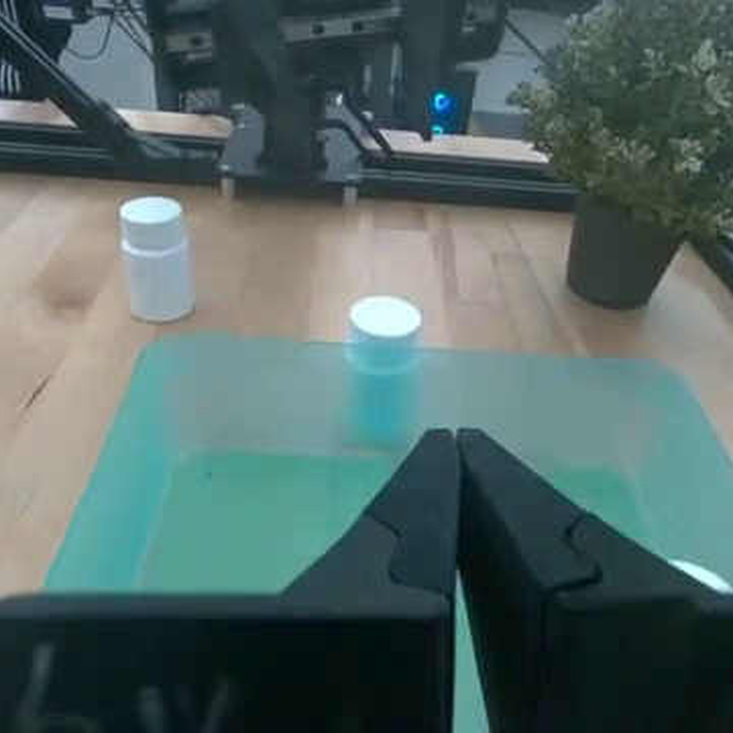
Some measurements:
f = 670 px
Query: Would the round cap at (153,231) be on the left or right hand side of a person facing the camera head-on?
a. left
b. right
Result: b.
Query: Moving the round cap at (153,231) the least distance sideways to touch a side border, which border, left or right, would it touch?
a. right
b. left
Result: b.
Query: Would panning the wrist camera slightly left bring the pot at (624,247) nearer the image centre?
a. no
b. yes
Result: a.
